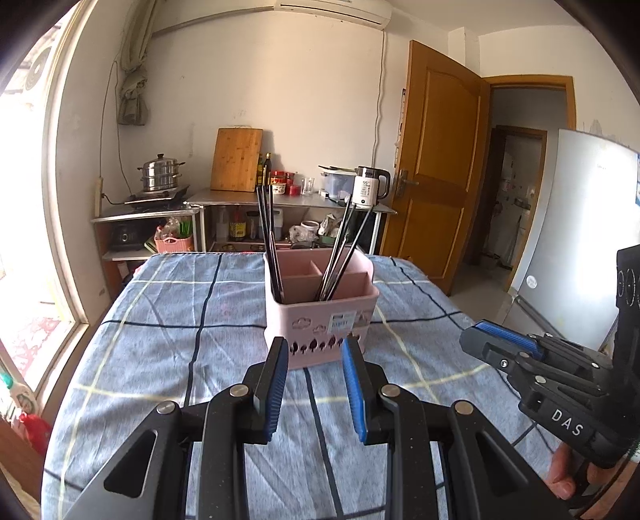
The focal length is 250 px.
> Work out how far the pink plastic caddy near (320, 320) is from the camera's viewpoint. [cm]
31.4
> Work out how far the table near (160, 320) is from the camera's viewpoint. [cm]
37.1
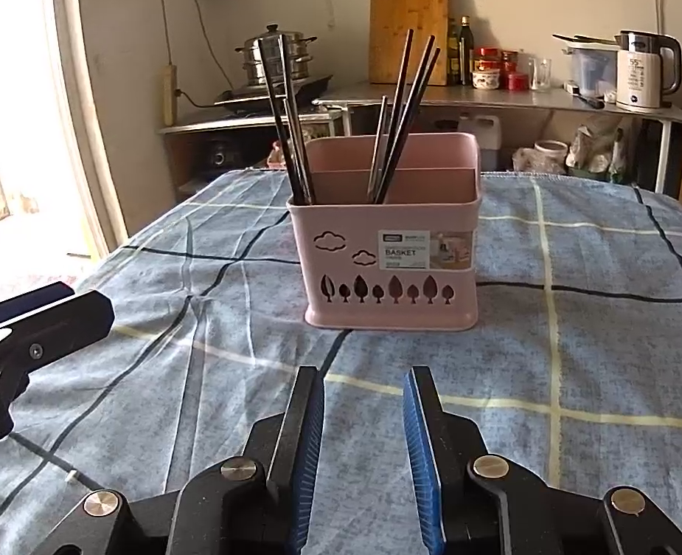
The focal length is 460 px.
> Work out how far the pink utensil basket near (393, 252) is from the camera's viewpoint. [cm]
34.4
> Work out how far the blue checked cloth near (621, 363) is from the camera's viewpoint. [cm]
28.9
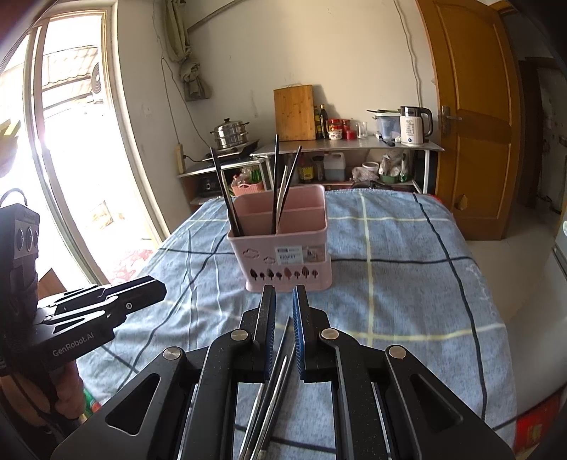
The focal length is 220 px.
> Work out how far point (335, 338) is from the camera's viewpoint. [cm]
7.6
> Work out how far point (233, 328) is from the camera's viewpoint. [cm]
30.4
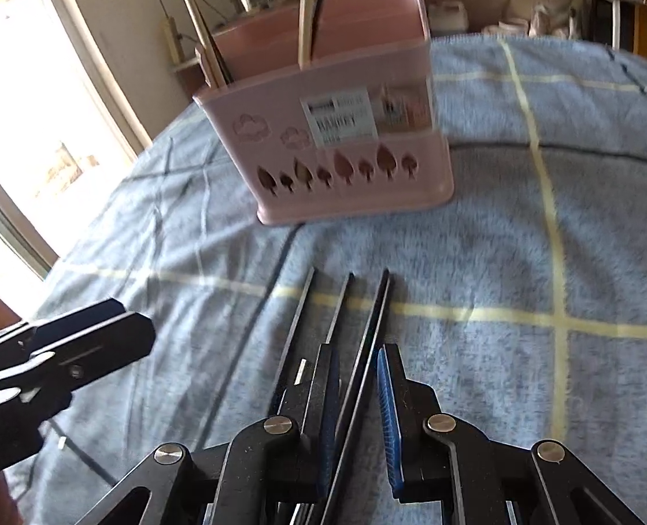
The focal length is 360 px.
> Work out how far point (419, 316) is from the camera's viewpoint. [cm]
17.5
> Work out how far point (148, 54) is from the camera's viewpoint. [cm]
119.8
